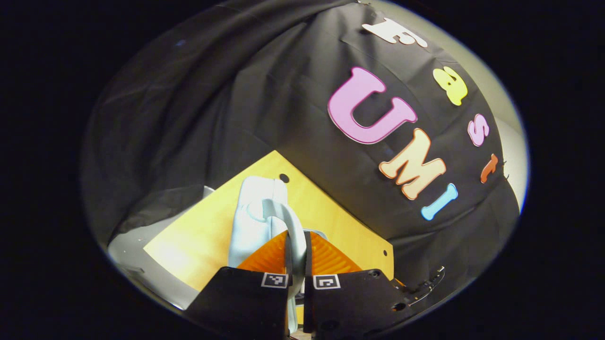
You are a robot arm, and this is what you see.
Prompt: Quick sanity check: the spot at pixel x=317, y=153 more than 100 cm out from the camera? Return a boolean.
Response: false

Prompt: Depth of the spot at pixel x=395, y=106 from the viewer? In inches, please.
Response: 18.0 in

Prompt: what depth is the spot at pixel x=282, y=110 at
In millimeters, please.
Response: 657 mm

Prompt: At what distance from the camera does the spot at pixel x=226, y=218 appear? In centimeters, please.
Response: 39.1 cm

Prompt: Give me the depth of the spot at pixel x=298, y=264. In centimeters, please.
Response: 9.7 cm

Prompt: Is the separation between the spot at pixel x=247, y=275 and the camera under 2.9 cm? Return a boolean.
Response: false

